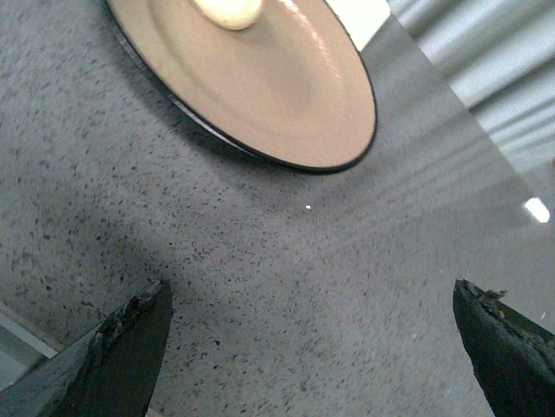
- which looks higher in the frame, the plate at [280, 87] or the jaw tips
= the plate at [280, 87]
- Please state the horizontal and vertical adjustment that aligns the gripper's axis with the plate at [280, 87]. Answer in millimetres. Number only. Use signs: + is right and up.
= [-7, 21]
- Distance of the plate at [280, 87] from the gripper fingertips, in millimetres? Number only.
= 201
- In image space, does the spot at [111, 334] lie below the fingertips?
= yes
